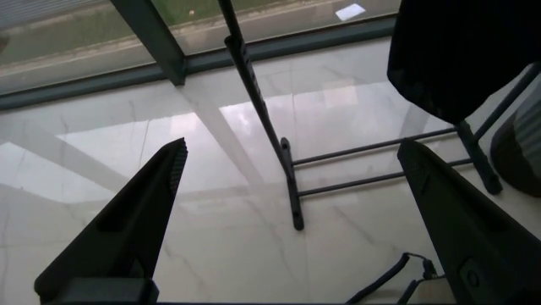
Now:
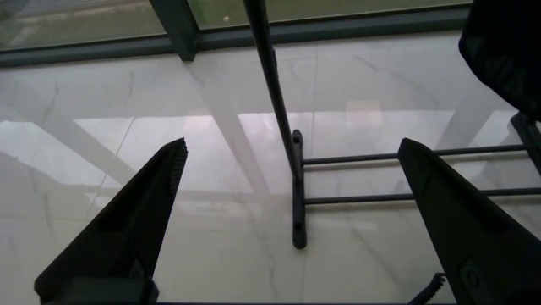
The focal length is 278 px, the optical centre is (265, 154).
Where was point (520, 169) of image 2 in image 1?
[452, 146]
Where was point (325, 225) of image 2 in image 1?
[316, 209]
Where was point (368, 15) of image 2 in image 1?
[329, 28]
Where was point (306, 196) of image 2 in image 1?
[299, 190]
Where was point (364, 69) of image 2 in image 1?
[331, 76]
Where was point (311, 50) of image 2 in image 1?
[285, 63]
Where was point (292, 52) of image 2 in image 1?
[268, 67]
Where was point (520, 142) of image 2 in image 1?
[451, 125]
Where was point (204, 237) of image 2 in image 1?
[226, 234]
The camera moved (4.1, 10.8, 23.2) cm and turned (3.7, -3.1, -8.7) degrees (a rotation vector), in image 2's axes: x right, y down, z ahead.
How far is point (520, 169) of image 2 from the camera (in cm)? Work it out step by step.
In image 1: (452, 146)
Lens distortion: small
With the camera's turn undone = (452, 146) rotated by (-3.7, 3.1, 8.7) degrees = (473, 195)
Parallax in x = 473 - 520 = -47 px
Pixels from centre = 473 - 265 = 208 px
Depth = (focal length * move right - pixels from centre * move ahead) / parallax = (278 * 4.1 - 208 * 23.2) / (-47) = (1139.8 - 4825.6) / (-47) = -3685.8 / (-47) = 78.4 cm
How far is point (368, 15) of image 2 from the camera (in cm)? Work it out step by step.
In image 1: (329, 28)
Lens distortion: small
With the camera's turn undone = (329, 28) rotated by (-3.7, 3.1, 8.7) degrees = (360, 59)
Parallax in y = 59 - 15 = 44 px
Pixels from centre = 59 - 154 = -95 px
Depth = (focal length * move down - pixels from centre * move ahead) / parallax = (278 * 10.8 - (-95) * 23.2) / 44 = (3002.4 - (-2204)) / 44 = 5206.4 / 44 = 118.3 cm
